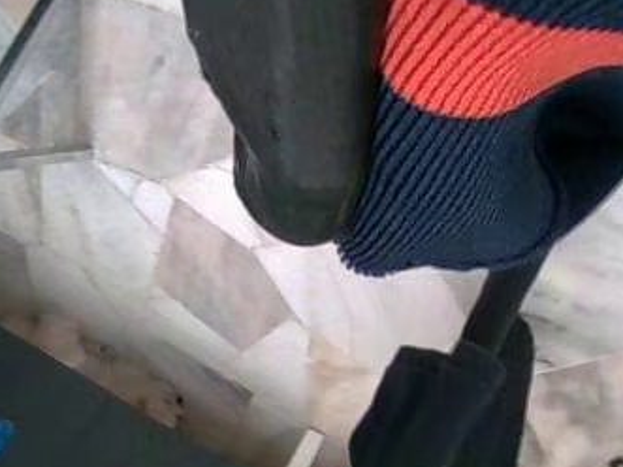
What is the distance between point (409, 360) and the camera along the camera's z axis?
66.2 centimetres

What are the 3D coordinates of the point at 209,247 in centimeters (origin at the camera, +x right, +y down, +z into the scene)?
(-16.8, 2.5, 123.4)

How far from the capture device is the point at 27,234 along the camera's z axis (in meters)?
1.407

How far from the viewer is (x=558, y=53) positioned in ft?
0.209

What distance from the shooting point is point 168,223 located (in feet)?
4.059

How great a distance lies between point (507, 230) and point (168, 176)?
1.112m

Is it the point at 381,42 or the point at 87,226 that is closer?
the point at 381,42

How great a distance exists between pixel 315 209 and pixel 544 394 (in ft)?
3.692

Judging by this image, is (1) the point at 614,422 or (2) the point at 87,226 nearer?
(1) the point at 614,422

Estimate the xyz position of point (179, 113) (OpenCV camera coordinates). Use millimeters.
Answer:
(-190, -170, 1091)

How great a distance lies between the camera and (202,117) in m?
1.080

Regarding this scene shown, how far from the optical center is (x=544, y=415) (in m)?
1.140

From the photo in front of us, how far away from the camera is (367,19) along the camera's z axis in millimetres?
63

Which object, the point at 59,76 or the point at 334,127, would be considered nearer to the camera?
the point at 334,127

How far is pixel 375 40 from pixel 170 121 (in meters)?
1.075

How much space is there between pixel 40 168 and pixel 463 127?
4.305 feet

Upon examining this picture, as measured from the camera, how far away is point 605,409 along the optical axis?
1093 millimetres
